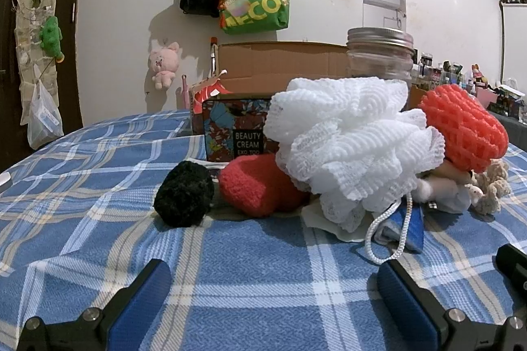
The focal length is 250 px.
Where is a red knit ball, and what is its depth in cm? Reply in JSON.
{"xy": [254, 185], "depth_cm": 14.5}
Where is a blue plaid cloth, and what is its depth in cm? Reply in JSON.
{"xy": [274, 333], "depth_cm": 8.3}
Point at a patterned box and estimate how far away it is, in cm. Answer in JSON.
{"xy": [233, 118], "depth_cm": 17.5}
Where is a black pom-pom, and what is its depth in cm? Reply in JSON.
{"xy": [184, 197], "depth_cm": 13.1}
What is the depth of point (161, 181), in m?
0.192
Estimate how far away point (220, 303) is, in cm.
9.6
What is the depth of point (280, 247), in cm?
12.7
